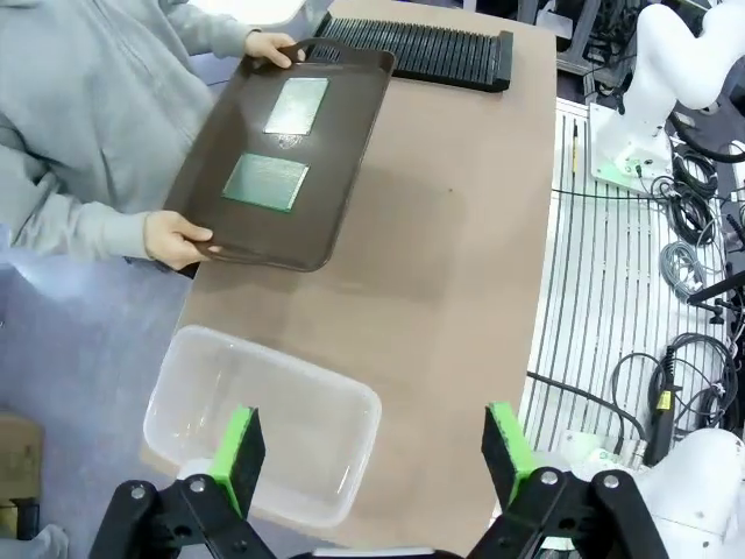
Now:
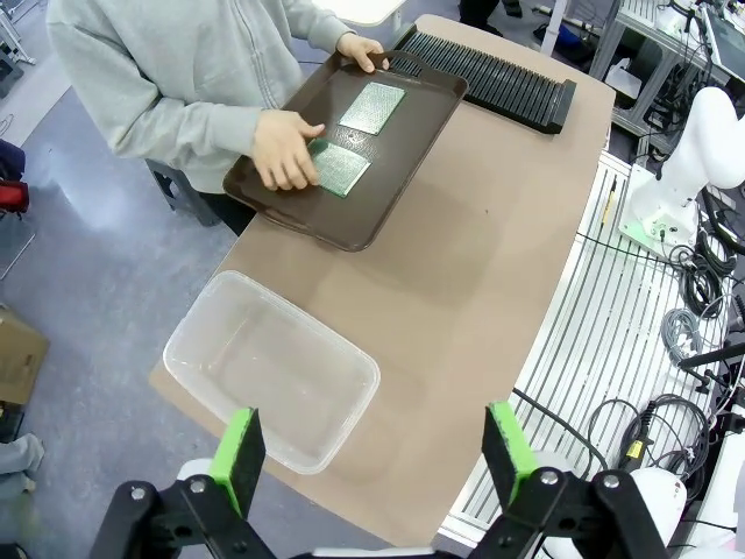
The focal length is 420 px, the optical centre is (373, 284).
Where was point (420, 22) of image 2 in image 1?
[334, 7]
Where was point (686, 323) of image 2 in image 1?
[683, 255]
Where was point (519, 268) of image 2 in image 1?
[501, 243]
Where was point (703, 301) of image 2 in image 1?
[695, 228]
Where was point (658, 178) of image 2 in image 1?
[621, 113]
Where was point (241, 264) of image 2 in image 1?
[199, 315]
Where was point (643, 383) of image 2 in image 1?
[656, 329]
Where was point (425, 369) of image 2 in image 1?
[426, 379]
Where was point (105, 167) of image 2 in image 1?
hidden
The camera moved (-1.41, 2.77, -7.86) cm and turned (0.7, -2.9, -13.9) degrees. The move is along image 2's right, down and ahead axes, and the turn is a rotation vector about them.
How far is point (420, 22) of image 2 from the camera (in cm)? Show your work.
In image 1: (334, 7)
Lens distortion: too large to triangulate
Depth by eye ≈ 102.5 cm
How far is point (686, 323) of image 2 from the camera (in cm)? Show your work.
In image 1: (683, 255)
Lens distortion: too large to triangulate
Depth by eye ≈ 83.6 cm
